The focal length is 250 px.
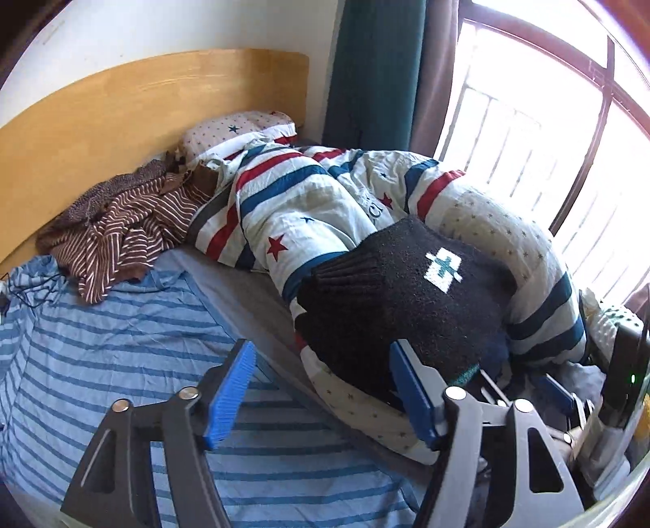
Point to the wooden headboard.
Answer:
(122,114)

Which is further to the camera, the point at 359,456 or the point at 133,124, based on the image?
the point at 133,124

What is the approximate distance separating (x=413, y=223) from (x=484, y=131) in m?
1.04

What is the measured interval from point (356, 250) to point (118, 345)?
1.587ft

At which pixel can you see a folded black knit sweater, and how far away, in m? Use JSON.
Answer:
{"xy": [406, 293], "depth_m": 0.249}

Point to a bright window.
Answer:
[540,134]

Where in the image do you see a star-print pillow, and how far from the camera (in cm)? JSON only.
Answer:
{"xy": [236, 130], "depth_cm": 64.1}

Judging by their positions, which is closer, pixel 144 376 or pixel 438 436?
pixel 438 436

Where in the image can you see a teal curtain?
[374,69]

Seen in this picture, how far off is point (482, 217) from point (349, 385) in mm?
353

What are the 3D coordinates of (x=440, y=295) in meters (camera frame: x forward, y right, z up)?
(0.255, 0.130, -0.022)

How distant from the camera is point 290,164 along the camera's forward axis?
514 millimetres

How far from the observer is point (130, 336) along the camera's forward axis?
37.9cm

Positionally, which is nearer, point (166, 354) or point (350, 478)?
point (350, 478)

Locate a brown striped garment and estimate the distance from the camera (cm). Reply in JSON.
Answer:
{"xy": [122, 232], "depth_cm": 45.3}

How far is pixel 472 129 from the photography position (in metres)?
0.90

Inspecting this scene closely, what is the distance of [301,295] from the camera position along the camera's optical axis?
281mm

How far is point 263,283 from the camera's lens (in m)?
0.53

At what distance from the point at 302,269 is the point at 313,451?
0.29 m

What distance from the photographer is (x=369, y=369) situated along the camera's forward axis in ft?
0.84

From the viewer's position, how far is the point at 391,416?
29.0 centimetres

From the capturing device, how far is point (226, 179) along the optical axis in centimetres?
54.5

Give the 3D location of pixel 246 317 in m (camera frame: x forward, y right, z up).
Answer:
(0.462, -0.146, -0.081)
